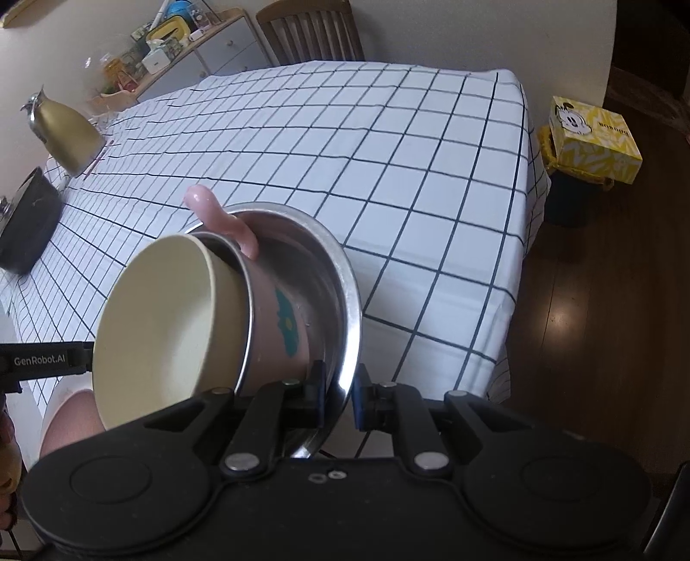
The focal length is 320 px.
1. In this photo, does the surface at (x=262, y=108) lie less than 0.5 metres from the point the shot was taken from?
yes
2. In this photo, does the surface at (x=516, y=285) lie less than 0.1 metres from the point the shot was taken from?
no
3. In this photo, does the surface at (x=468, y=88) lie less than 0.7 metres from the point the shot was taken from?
yes
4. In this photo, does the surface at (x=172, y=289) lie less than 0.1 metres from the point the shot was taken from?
no
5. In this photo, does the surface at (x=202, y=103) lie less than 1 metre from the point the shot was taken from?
yes
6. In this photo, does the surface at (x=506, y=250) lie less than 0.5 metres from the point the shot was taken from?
yes
